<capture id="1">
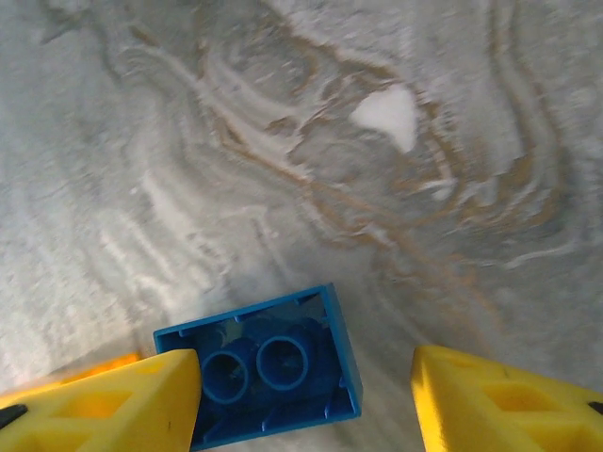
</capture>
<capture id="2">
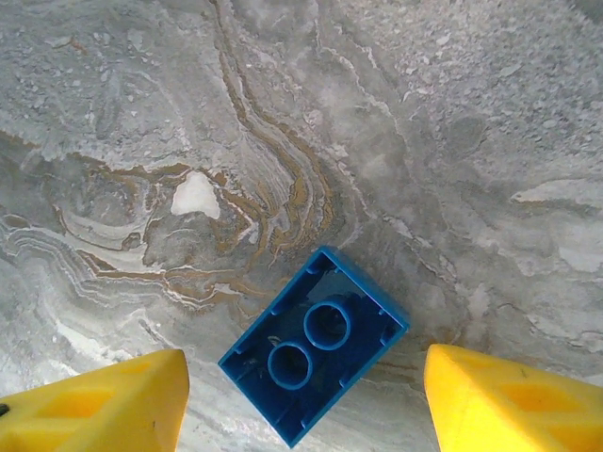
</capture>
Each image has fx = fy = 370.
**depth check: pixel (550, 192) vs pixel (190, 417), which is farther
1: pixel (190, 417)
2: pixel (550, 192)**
1

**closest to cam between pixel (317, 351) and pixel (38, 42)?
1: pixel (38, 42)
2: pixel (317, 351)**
2

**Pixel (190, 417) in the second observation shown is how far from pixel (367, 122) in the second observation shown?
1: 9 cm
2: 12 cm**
2

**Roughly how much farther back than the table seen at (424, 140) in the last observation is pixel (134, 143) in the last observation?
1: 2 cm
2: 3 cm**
2

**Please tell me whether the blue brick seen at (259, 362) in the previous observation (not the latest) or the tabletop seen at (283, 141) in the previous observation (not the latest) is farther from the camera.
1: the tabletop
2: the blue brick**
1

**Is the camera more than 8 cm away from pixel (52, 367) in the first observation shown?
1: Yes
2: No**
1

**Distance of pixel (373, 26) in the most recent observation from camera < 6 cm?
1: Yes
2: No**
2

